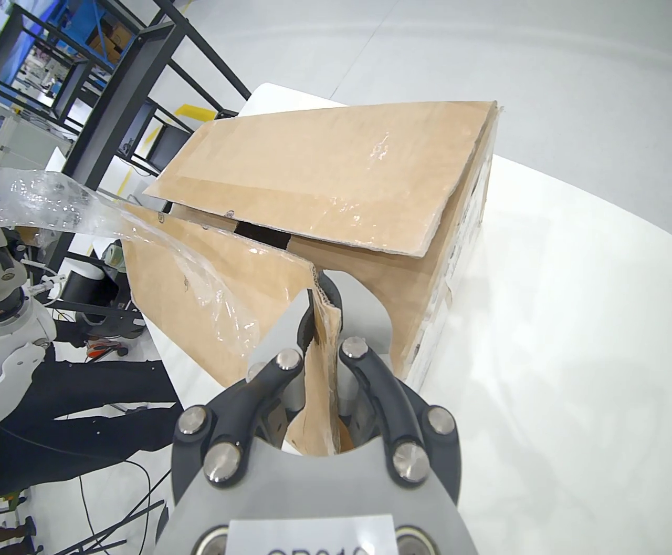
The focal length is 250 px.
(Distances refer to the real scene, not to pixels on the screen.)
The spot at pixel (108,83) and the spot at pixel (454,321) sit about 43.5 inches from each other.
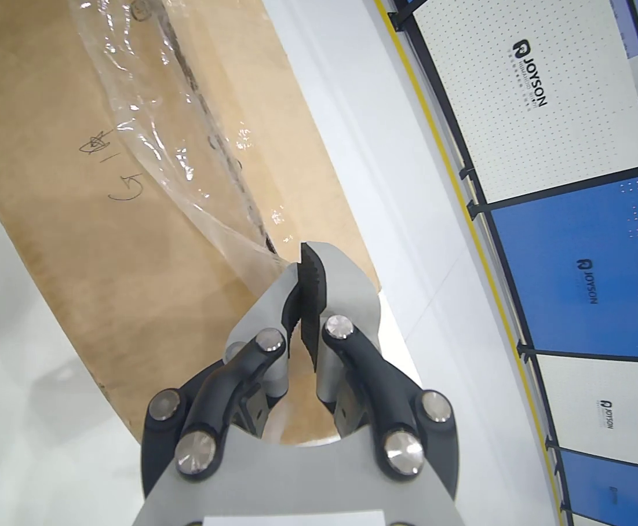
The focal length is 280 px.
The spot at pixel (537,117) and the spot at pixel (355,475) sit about 89.0 inches from each other.
